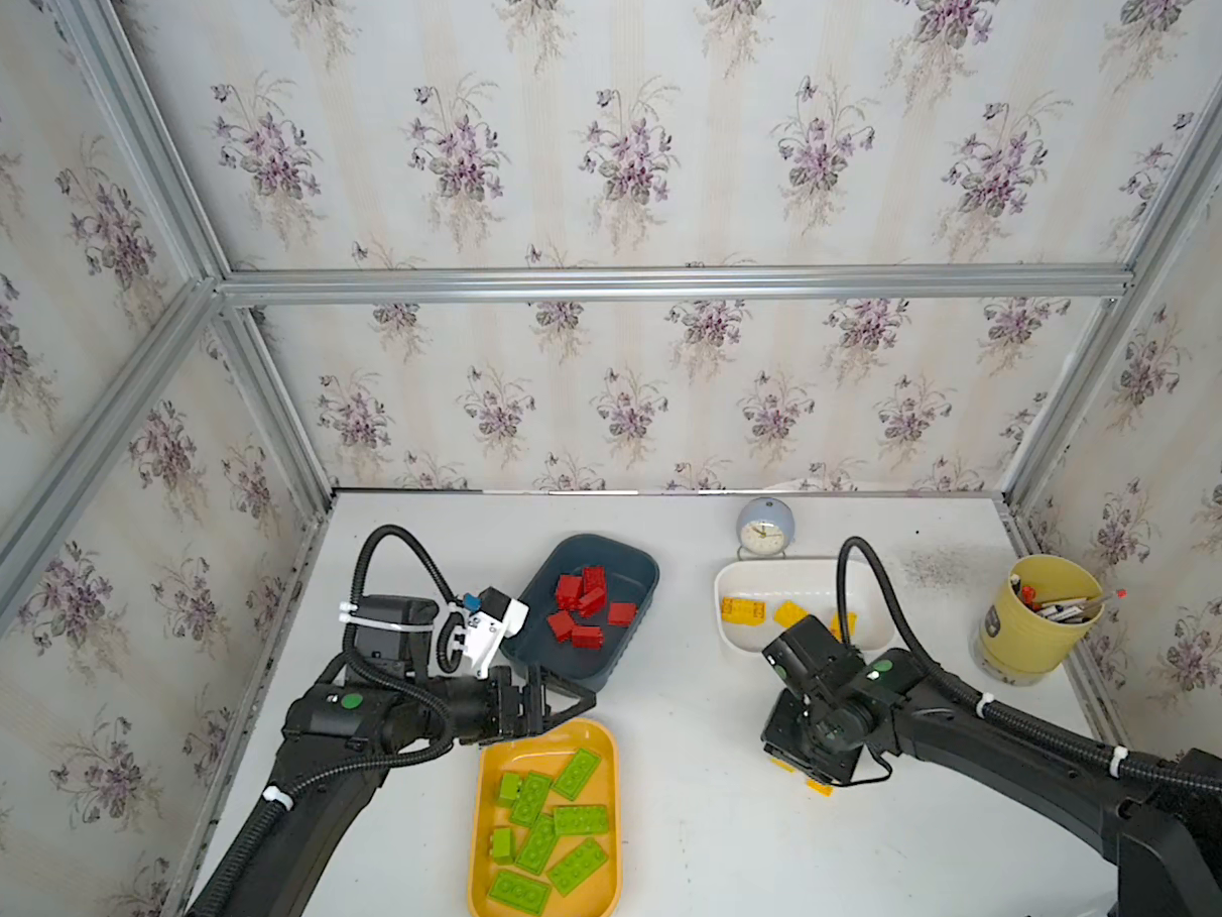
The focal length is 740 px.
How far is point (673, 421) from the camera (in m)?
1.195
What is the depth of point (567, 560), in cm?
108.3
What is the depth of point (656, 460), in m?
1.241
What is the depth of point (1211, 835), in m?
0.481
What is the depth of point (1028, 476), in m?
1.242
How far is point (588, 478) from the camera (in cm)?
125.7
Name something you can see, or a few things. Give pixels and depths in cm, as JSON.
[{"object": "green lego brick", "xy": [568, 820], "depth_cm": 85.8}, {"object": "yellow pen cup", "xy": [1044, 605], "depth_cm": 98.7}]
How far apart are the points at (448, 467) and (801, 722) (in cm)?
77.5
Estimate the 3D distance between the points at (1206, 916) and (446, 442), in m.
1.106
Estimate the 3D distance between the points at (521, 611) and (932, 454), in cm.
83.5
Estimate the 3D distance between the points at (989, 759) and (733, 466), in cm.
79.3
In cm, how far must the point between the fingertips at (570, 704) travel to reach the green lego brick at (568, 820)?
18.8
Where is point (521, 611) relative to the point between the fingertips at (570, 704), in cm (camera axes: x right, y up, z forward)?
-4.6, 9.6, -2.0
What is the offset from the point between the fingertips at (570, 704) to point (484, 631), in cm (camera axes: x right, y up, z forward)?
-7.9, 7.8, -3.7
